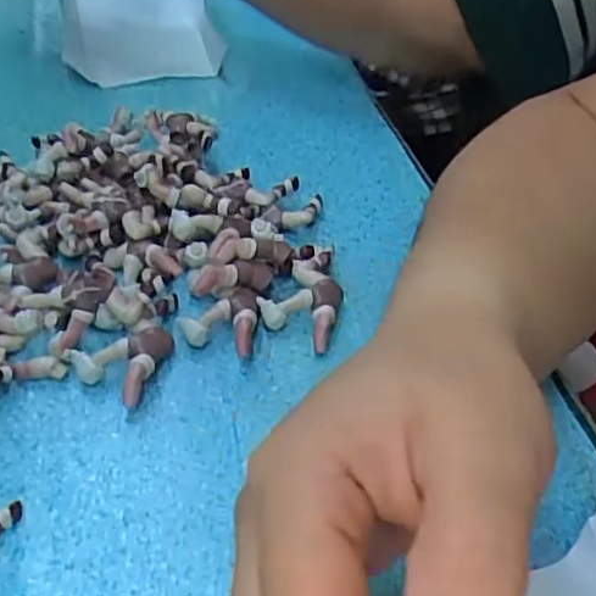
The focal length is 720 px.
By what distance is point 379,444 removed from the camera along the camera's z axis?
0.15 meters

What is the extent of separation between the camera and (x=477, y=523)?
13.1 cm

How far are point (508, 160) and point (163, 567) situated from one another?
0.688 ft

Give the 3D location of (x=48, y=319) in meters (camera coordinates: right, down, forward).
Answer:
(-0.100, 0.009, 0.289)

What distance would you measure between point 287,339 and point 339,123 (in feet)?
0.57

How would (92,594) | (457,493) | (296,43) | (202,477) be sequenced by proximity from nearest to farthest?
(457,493) → (92,594) → (202,477) → (296,43)

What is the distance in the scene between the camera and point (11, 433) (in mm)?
267

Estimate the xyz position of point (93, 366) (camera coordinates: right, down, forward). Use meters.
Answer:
(-0.079, 0.026, 0.279)

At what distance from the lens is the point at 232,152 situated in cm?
40.2

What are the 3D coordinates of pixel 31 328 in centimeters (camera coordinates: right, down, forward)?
(-10.7, 1.2, 28.7)

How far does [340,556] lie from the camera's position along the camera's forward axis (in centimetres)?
13.9

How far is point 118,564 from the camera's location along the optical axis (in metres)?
0.23

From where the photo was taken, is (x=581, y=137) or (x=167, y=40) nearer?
(x=581, y=137)

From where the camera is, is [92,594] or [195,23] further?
[195,23]

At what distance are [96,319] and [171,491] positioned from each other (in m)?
0.08

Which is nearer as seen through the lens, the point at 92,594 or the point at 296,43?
the point at 92,594

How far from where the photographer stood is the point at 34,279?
1.005ft

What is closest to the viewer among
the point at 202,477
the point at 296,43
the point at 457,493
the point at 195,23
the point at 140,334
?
the point at 457,493

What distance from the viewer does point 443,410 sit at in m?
0.15

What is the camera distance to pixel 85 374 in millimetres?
279

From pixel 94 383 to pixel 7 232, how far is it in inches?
4.01

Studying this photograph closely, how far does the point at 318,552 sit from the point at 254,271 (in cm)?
18.4

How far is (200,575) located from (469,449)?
0.406ft
